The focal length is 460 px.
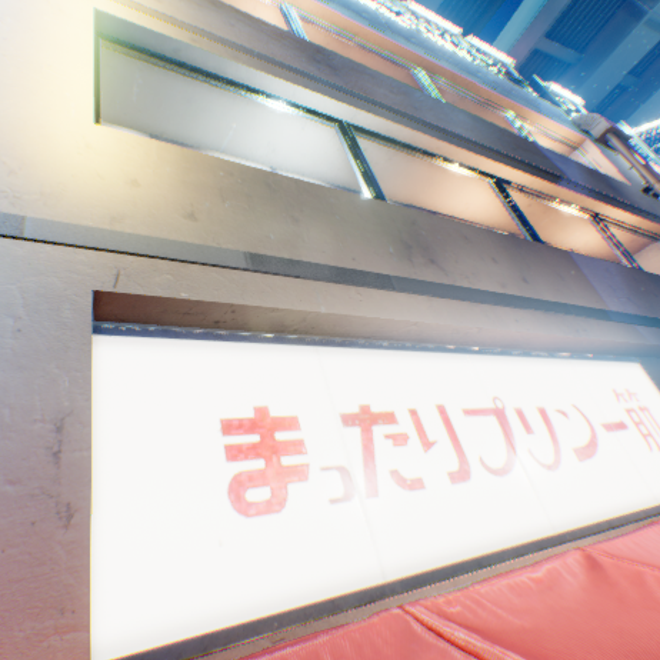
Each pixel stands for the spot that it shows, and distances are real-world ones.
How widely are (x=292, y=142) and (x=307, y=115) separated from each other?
440 millimetres

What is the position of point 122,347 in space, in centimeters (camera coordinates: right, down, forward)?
(-111, 9, 235)

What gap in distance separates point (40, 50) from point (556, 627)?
175 inches

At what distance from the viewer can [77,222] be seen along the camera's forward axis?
2.33 m

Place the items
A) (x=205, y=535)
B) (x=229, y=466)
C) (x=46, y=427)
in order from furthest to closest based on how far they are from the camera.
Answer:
(x=229, y=466), (x=205, y=535), (x=46, y=427)

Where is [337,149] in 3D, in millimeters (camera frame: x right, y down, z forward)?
(82, -2298, 5654)

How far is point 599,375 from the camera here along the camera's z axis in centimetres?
515

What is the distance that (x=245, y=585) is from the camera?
6.92ft

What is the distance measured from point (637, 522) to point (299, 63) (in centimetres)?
555

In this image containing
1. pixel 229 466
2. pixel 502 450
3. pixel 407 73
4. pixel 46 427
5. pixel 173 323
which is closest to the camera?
pixel 46 427

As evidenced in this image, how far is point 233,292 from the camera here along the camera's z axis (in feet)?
8.79

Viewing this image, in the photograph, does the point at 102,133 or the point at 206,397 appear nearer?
the point at 206,397

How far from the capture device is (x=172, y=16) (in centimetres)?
415

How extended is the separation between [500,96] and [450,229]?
656 cm

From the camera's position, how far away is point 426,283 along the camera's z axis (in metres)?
3.89

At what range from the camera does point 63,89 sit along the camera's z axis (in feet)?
9.22

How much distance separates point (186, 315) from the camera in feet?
8.52

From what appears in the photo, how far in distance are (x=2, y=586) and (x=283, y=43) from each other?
5.72 meters

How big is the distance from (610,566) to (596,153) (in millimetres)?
11389

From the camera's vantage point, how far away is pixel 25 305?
195cm

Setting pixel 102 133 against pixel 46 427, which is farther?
pixel 102 133

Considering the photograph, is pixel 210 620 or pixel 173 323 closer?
pixel 210 620

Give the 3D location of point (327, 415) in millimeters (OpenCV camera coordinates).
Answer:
(-28, 512, 2878)
